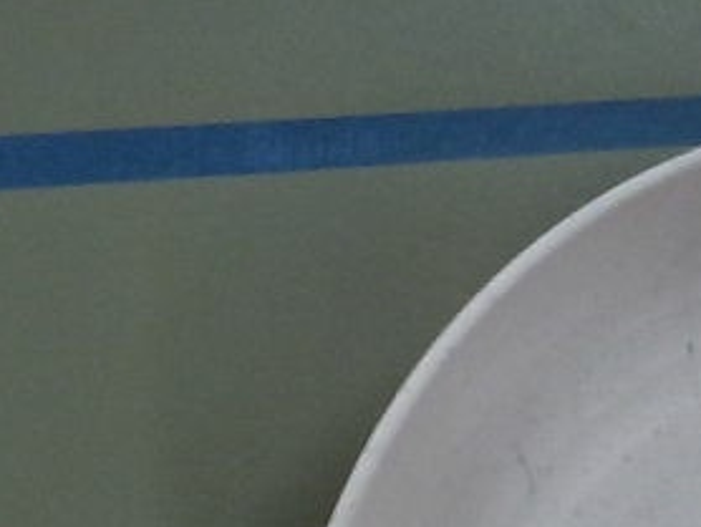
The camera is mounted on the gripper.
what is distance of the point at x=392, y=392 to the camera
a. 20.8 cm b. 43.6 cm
a
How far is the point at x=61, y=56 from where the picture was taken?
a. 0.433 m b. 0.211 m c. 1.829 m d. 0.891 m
b
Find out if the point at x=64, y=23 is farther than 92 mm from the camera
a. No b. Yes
b
